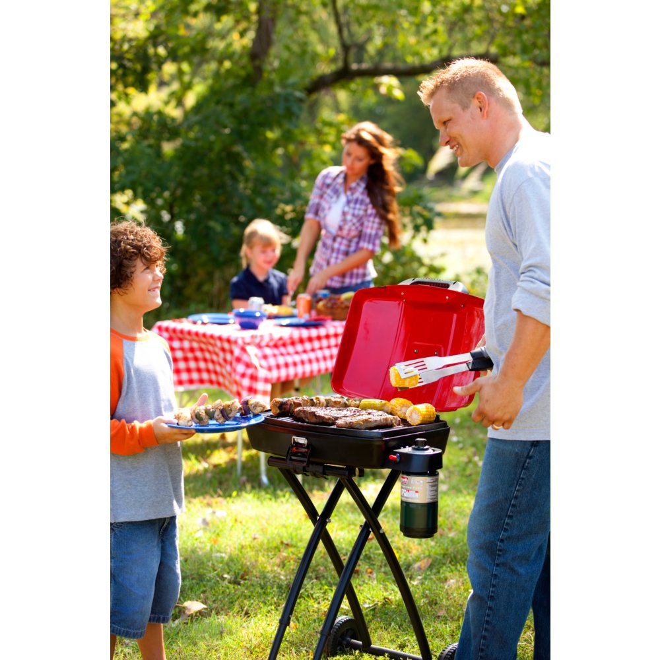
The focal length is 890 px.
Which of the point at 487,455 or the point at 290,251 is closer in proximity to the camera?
the point at 487,455

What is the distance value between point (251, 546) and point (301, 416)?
1.84 metres

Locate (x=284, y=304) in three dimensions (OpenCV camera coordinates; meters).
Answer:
(-0.30, -0.17, 5.92)

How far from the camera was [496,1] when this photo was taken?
10.6 meters

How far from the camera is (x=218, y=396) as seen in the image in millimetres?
7281

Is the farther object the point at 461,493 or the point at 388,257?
the point at 388,257

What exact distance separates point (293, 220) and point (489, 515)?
293 inches

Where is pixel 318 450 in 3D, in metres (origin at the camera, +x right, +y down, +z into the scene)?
(-0.03, 0.35, 2.57)

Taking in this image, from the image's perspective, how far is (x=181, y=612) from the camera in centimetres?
366

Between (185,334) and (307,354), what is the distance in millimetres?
743

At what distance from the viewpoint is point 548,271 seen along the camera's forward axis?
7.47 feet

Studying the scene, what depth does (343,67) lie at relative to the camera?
11125 mm

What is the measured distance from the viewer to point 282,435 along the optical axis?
266 centimetres

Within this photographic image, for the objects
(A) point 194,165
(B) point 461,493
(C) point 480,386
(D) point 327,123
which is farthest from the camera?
(D) point 327,123

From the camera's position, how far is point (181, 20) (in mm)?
10242

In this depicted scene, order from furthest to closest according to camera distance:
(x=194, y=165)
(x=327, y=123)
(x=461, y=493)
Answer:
(x=327, y=123) > (x=194, y=165) > (x=461, y=493)

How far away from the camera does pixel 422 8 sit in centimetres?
1120

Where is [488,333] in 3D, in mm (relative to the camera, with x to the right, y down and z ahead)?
(461, 11, 2594)

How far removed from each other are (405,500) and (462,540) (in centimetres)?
200

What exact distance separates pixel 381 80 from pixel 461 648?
9.47 m

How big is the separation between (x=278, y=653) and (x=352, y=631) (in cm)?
29

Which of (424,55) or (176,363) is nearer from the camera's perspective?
(176,363)

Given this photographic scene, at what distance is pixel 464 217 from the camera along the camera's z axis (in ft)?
100
